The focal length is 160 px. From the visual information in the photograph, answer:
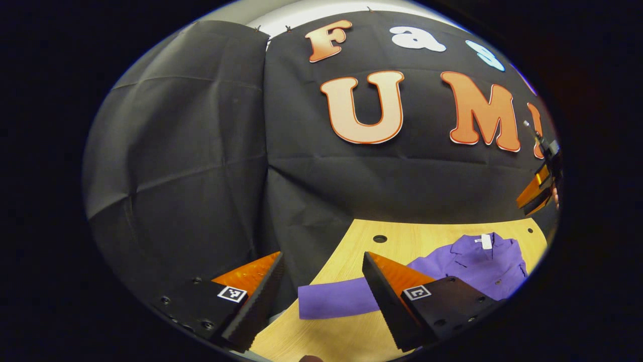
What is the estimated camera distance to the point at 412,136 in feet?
1.62

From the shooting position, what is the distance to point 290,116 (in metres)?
0.70

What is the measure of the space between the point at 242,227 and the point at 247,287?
68.5 cm

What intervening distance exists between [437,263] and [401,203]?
340 millimetres

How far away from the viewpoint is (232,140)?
60.3 cm

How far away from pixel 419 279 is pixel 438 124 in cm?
59.2

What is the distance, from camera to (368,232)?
2.009 feet

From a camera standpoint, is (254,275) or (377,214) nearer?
(254,275)

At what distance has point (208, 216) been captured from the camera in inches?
20.19

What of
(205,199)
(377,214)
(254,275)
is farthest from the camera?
(377,214)

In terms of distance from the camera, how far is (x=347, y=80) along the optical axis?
52.3cm

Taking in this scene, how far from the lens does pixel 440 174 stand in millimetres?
496

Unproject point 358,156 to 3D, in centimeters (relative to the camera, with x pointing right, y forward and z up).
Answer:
(15.1, 62.8, 13.0)

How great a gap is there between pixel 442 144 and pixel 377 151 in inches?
10.54

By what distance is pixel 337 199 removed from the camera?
0.75m

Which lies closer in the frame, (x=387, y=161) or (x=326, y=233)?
(x=387, y=161)

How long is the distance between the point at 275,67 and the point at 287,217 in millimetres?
952

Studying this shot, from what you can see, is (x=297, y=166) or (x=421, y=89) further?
(x=297, y=166)

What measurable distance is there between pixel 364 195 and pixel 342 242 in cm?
25.2

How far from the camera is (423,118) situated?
449mm

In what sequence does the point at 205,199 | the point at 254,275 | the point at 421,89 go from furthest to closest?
1. the point at 205,199
2. the point at 421,89
3. the point at 254,275

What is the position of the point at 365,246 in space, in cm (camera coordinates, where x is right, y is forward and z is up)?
(15.8, 52.0, -24.9)

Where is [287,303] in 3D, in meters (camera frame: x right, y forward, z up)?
(-0.185, 0.638, -0.748)
